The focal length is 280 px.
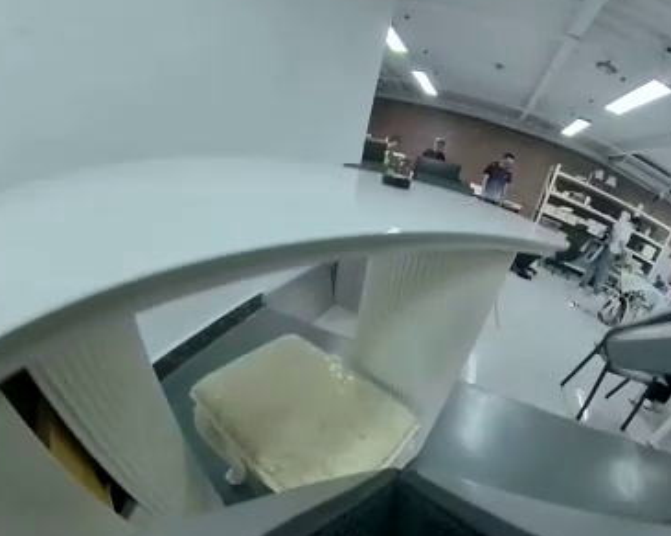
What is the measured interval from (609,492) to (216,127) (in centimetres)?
188.5

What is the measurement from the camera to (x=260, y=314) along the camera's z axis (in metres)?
1.294

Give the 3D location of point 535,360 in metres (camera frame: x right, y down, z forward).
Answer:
(1.476, 0.633, 1.628)

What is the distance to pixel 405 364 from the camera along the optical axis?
18.52 inches

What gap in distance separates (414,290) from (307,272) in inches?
49.66

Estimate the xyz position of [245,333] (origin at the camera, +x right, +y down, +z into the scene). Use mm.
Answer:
(-388, 264, 1155)

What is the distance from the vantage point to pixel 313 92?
1.274 meters

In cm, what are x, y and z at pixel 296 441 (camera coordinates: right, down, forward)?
(-6.6, 25.0, 35.7)

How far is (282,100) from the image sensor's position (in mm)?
1127

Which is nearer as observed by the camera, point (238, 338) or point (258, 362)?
point (258, 362)

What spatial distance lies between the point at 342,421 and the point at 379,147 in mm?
3533

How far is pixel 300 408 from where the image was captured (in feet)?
1.352

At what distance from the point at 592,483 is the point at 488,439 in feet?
1.502

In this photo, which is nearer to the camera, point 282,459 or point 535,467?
point 282,459

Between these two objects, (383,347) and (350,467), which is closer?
(350,467)

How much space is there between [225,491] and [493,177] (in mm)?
4513

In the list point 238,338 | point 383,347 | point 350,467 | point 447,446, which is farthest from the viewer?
point 238,338

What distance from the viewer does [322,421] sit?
39.2 centimetres

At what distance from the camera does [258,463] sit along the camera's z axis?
324mm

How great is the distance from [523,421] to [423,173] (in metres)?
2.962

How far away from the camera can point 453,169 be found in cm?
311.0

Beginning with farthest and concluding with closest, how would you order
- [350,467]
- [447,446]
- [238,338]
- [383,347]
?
[238,338] → [447,446] → [383,347] → [350,467]

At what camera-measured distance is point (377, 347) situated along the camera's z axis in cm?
49.3
